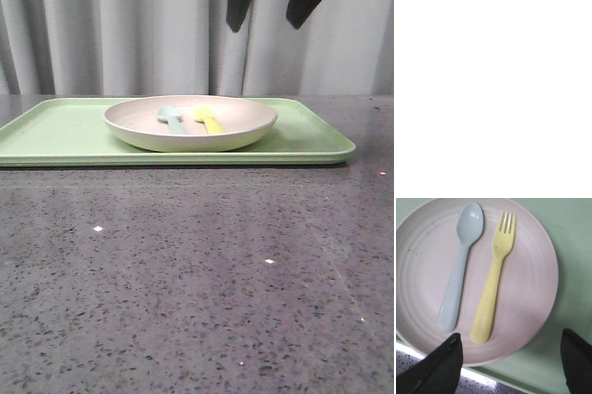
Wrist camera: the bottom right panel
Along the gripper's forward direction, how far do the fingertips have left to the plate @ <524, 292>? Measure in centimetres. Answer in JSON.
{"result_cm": 13.6}
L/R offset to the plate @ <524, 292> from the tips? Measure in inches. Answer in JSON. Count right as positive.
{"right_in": 0.5}
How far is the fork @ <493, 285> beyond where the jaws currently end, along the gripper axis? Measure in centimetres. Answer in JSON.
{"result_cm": 13.5}
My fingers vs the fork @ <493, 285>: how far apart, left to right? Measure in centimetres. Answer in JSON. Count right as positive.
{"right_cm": -2.5}
